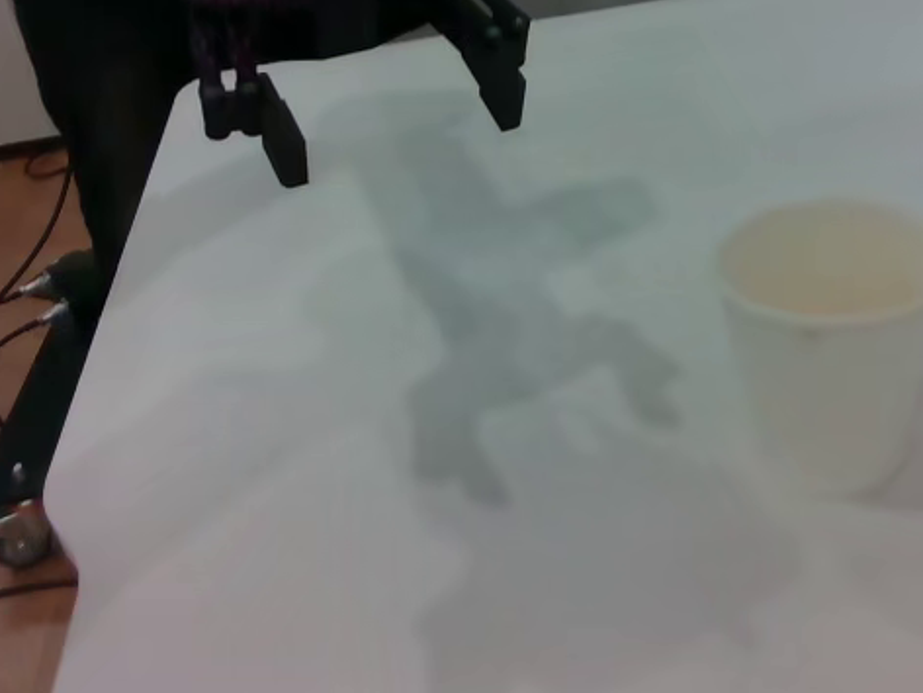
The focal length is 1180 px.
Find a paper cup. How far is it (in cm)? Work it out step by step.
Location: (830, 282)
Endpoints: (831, 202), (831, 494)
Span in pixels = 494 - 202 = 292 px
Real span ≈ 10.1 cm
Depth = focal length × real span / span in pixels = 1180 × 10.1 / 292 = 40.8 cm
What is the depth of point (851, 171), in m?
0.595
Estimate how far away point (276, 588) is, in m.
0.399
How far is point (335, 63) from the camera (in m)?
0.764
